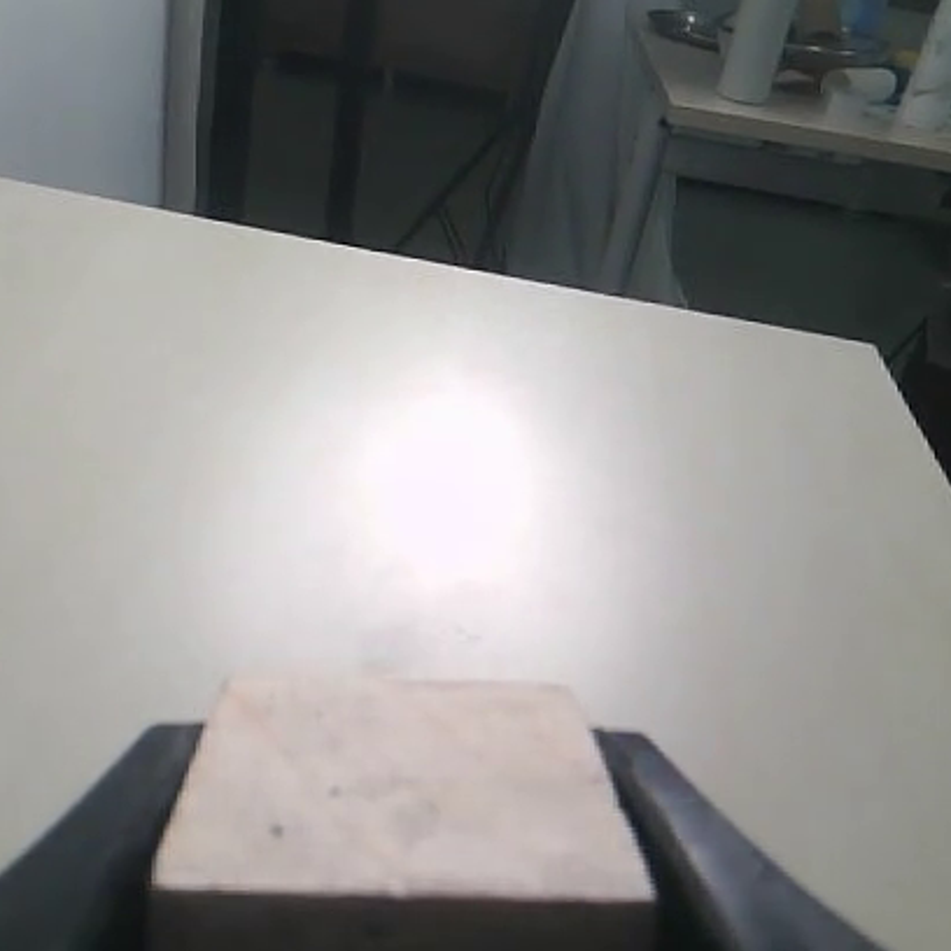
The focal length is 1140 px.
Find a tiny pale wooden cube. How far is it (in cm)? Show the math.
Pixel: (402, 891)
Edges: (152, 898), (651, 898)
Span in the image = 651 - 152 = 499 px
True span ~ 3.7 cm
Distance from the camera = focal length * true span / span in the image = 1140 * 3.7 / 499 = 8.5 cm
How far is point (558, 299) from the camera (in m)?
0.838
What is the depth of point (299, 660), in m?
0.466
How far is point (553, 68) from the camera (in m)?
2.215
